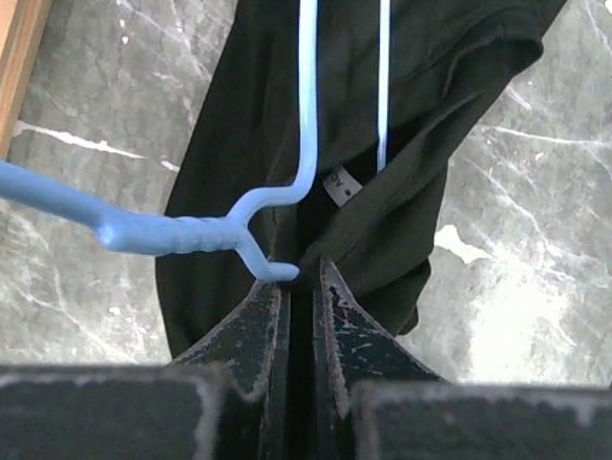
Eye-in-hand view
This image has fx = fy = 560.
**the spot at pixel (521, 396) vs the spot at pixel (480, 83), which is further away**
The spot at pixel (480, 83).

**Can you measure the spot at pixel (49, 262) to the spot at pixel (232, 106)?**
Roughly 160 mm.

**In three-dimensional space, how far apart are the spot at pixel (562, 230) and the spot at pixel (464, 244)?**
Roughly 63 mm.

